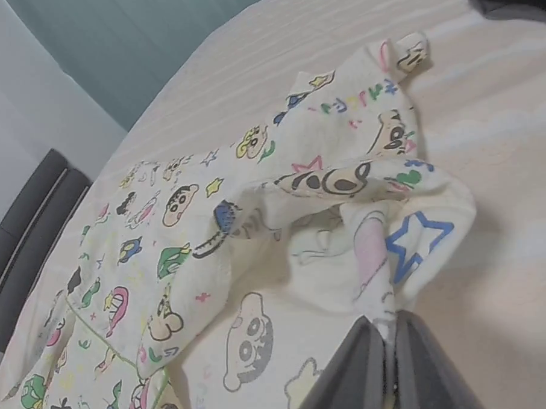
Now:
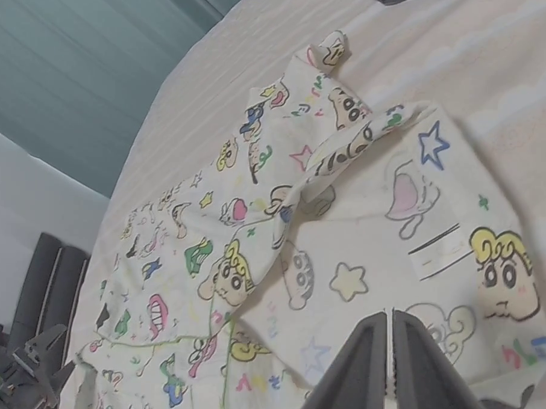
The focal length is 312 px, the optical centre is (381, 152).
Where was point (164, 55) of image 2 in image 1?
[218, 9]
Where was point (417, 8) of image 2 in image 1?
[530, 34]
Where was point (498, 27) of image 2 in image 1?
out of view
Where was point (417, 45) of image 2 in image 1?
[528, 82]
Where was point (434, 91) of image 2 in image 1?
out of view
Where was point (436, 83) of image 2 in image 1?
out of view
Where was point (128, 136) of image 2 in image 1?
[162, 78]
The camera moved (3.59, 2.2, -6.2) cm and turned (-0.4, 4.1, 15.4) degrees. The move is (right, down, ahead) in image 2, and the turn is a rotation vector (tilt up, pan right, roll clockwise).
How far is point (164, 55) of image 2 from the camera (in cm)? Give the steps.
Match in image 1: (218, 9)
Lens distortion: too large to triangulate
Depth by eye ≈ 135.8 cm
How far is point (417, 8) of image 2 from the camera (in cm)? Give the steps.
Match in image 1: (530, 34)
Lens distortion: too large to triangulate
Depth by eye ≈ 29.4 cm
